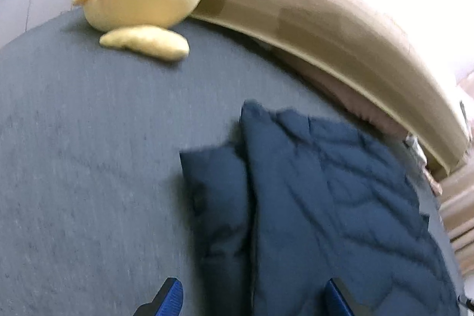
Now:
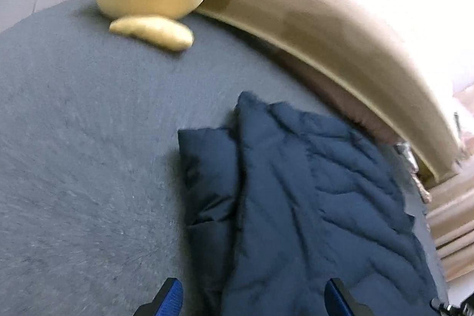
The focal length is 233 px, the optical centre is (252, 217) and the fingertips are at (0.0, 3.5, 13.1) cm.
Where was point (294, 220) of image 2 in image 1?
[314, 243]
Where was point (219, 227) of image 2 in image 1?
[233, 262]
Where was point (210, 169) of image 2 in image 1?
[218, 194]
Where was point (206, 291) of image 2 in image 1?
out of view
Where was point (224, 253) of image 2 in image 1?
[241, 291]
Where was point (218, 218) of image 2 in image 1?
[232, 252]
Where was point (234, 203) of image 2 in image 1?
[247, 232]
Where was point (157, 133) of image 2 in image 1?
[157, 155]
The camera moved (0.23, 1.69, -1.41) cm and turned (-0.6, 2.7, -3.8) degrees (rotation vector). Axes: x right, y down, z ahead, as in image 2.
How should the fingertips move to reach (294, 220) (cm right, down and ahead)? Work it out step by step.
In image 1: (314, 243)
Lens distortion: small
Without the rotation = (314, 243) rotated by (0.6, -2.7, 3.8) degrees = (301, 244)
Disparity in y = 244 − 220 = 24 px
Pixels from centre = 244 − 217 = 27 px
Depth = (focal length × move down − pixels from centre × move ahead) ÷ disparity = (233 × 1.69 − 27 × (-1.41)) ÷ 24 = (393.77 − (-38.07)) ÷ 24 = 431.84 ÷ 24 = 18.0 cm
Right of the camera = (x − centre x) × depth ÷ focal length = (294 − 252) × 18.0 ÷ 233 = 3.2 cm
Down from the camera = (y − centre y) × depth ÷ focal length = (220 − 217) × 18.0 ÷ 233 = 0.2 cm
Offset = (right, down, depth) − fingertips = (3.2, 0.2, 18.0) − (0.0, 3.5, 13.1) = (3.2, -3.3, 4.9) cm
Would the fingertips close on that exact spot? no
